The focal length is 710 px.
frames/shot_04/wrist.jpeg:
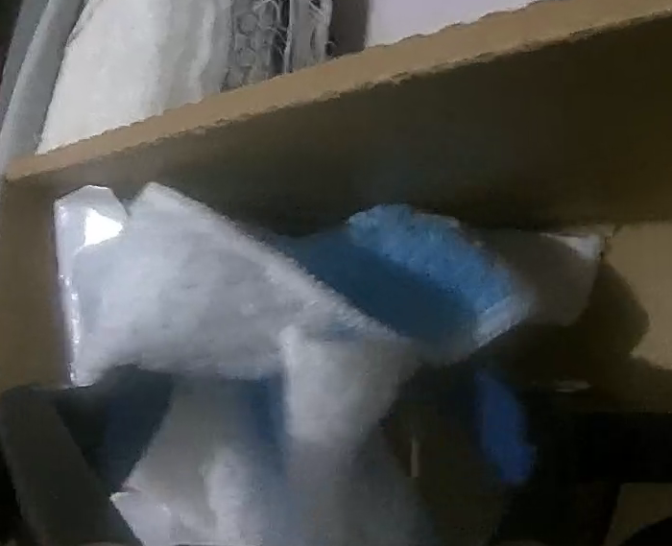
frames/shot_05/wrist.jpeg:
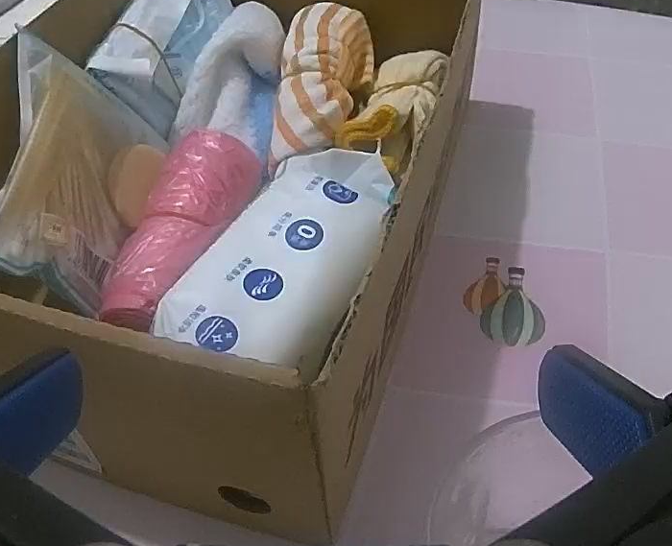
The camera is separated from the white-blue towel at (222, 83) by 15.8 inches.
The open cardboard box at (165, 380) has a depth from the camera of 7.5 inches.
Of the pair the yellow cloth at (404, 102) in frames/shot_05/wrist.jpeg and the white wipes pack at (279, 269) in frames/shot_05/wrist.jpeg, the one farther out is the yellow cloth.
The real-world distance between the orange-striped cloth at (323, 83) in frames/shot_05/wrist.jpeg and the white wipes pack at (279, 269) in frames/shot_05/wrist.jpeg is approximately 6.4 inches.
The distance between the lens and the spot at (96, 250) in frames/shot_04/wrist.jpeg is 5.6 inches.
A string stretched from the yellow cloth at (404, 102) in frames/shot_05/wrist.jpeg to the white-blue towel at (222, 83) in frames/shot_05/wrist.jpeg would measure 4.3 inches.
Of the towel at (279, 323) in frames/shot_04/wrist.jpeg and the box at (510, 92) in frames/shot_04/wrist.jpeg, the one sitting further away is the towel.
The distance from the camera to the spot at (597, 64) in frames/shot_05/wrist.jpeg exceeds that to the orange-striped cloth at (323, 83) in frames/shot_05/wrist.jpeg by 3.7 inches.
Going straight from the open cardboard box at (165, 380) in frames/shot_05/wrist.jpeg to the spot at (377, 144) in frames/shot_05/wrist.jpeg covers 8.0 inches.
